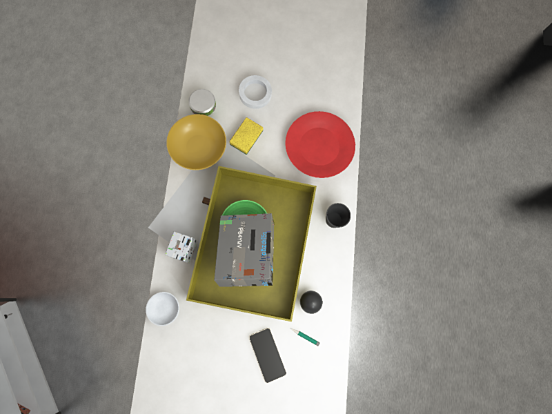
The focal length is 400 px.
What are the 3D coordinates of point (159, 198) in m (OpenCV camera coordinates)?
(-0.638, -0.047, 2.168)

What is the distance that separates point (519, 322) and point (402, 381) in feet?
2.332

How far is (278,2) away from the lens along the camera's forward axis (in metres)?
1.405

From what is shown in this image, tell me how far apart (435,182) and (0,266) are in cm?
238.0

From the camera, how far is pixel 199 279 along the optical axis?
3.895ft

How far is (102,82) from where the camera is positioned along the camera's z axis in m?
2.295

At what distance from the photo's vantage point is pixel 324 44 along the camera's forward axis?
4.522 feet

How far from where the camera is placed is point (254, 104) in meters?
1.292

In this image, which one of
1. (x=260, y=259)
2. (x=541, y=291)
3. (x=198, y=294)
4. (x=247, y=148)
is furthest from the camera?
(x=541, y=291)

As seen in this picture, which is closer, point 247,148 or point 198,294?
point 198,294

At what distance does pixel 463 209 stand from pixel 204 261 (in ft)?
5.403

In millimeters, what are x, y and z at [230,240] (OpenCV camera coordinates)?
(-127, 93, 1100)

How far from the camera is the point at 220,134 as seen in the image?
1260 mm

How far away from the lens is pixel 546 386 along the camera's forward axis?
6.747 ft

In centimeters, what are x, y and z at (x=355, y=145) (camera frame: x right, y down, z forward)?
(25.4, -19.9, 127.9)

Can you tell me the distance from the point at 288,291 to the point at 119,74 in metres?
1.785

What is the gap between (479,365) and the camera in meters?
2.062

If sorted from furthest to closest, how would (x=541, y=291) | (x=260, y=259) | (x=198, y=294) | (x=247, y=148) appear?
(x=541, y=291)
(x=247, y=148)
(x=198, y=294)
(x=260, y=259)

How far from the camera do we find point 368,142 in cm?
229.5

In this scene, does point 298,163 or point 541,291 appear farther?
point 541,291

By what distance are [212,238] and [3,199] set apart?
156.4 cm

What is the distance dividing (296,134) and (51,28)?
6.345 feet
